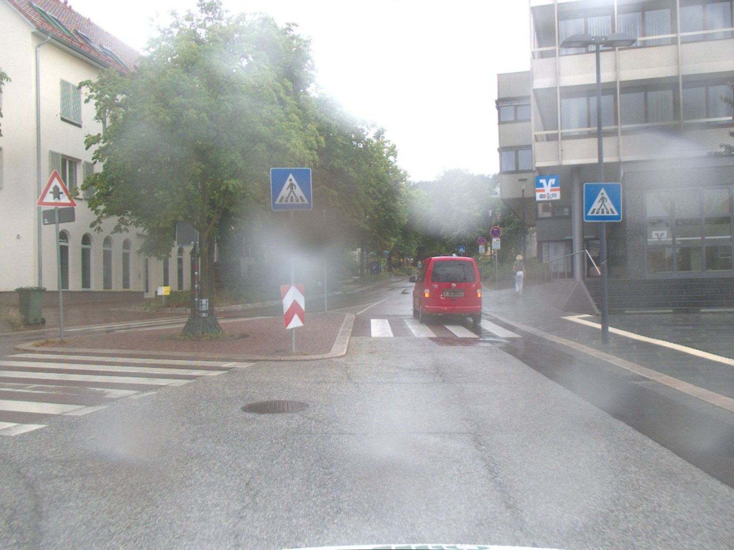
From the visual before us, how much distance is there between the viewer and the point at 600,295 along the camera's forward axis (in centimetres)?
2219

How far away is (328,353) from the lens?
13.5 m

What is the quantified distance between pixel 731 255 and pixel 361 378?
2112cm

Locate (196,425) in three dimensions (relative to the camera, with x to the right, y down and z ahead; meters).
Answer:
(-1.73, 1.45, 7.59)

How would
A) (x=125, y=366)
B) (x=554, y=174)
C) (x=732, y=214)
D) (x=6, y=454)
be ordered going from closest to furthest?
(x=6, y=454) → (x=125, y=366) → (x=732, y=214) → (x=554, y=174)

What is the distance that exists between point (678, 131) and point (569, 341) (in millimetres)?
20090

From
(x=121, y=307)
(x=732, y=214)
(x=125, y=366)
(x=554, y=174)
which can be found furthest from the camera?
(x=554, y=174)

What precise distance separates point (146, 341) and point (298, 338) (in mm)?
3192

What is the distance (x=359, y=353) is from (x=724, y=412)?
684 centimetres

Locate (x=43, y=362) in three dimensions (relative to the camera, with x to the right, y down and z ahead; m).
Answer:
(-5.70, 1.47, 13.27)

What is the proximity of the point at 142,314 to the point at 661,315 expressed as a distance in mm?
17066

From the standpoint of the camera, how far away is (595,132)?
3268 centimetres

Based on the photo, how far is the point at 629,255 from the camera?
27475 millimetres

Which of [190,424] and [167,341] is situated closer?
[190,424]

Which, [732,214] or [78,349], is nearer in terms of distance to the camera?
[78,349]

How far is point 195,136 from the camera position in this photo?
15568mm

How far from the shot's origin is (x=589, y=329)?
17183mm

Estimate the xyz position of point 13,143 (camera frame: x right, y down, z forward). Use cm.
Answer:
(-1399, -498, 2985)

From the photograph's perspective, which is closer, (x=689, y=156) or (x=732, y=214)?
(x=732, y=214)

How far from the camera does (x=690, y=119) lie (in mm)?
30566

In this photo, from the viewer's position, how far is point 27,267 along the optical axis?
97.2 feet

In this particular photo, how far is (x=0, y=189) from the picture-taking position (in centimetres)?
2993

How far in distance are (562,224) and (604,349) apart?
40113mm
